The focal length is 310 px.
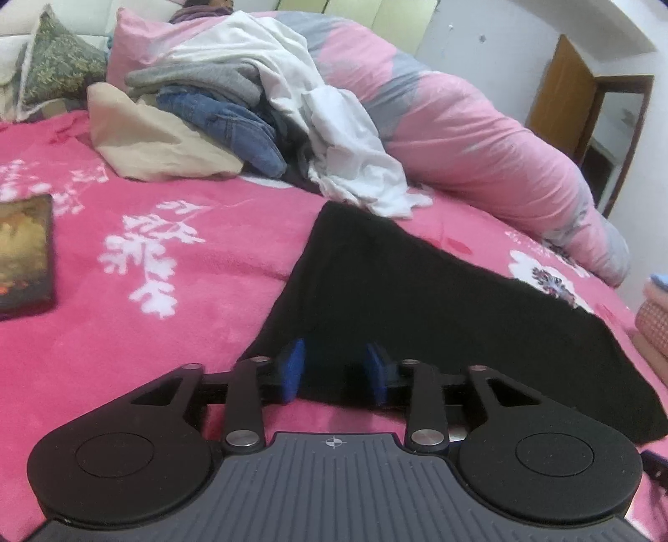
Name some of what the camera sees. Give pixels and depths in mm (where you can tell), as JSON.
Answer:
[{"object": "pink flowered bedspread", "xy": [167, 300], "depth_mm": 160}, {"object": "rolled pink-and-grey duvet", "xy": [480, 138], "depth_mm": 593}, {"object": "dark phone", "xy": [25, 254]}, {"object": "black garment", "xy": [418, 300], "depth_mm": 245}]

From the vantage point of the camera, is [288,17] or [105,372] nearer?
[105,372]

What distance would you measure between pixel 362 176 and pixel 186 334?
0.402 metres

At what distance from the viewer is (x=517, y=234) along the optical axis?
0.700 m

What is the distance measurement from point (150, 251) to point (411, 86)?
60.0cm

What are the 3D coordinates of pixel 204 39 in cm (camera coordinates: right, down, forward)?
(-21.1, -38.2, 36.7)

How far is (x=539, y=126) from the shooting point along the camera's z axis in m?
1.835

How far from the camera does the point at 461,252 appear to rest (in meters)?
0.451

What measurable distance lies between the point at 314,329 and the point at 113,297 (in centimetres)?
11.6

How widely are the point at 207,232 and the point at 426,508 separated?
0.247m

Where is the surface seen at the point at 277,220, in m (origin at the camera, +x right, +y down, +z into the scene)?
(-0.059, -0.056, 0.315)

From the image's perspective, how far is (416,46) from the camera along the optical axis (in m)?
1.666

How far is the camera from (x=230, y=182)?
0.374m

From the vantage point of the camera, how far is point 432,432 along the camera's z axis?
6.5 cm

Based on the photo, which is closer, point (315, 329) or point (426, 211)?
point (315, 329)

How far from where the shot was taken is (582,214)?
747mm

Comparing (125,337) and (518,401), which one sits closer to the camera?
(518,401)

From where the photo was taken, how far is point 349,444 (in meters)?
0.063
